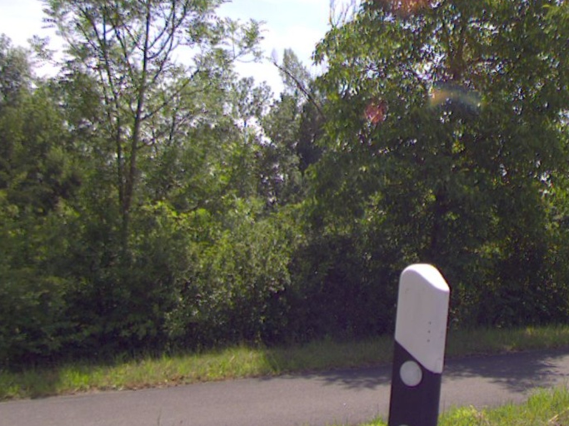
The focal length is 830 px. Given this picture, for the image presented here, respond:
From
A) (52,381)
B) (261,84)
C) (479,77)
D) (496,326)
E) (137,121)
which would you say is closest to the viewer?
(52,381)

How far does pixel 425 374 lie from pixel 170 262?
3.45 meters

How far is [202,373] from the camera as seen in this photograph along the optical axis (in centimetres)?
873

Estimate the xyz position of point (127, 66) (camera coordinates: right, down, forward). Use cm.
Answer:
(-188, -170, 1017)

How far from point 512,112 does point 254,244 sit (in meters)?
4.83

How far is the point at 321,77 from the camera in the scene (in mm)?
13409

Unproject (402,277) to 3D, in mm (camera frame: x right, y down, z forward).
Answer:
(1714, 893, 11840)

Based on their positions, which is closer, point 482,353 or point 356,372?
point 356,372

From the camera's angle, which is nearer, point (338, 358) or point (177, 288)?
point (338, 358)

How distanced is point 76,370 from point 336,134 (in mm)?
4921

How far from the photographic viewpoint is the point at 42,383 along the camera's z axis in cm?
809

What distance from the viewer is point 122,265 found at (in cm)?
1029

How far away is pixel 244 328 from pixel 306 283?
1089mm

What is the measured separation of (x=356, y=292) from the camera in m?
12.4

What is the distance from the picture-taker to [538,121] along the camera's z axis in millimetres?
11500

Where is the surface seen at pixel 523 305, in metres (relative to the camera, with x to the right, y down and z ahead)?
(3.99, 1.49, 13.52)

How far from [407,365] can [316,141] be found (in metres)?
4.88

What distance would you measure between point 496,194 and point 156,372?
5.48 meters

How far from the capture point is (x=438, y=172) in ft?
34.8

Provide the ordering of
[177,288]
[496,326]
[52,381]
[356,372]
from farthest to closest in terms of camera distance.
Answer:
[496,326], [177,288], [356,372], [52,381]

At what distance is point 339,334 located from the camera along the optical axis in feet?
37.9

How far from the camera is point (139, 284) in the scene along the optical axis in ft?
33.3
